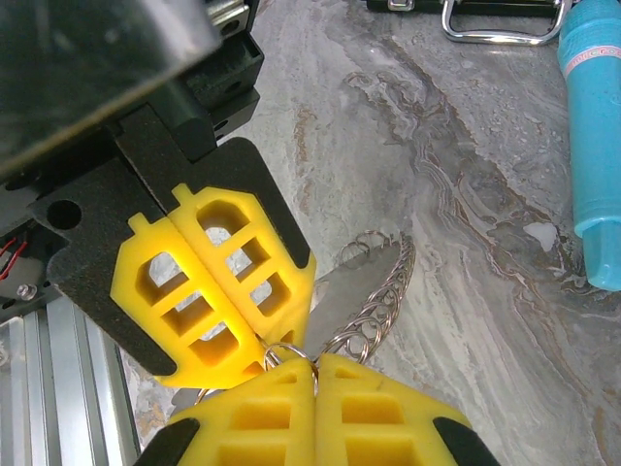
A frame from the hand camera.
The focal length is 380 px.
larger camera distance point [520, 342] or point [135, 106]	Point [520, 342]
larger camera distance point [52, 196] or point [537, 166]	Point [537, 166]
larger camera distance point [603, 146] or point [349, 31]	Point [349, 31]
point [279, 64] depth estimate	39.5 centimetres
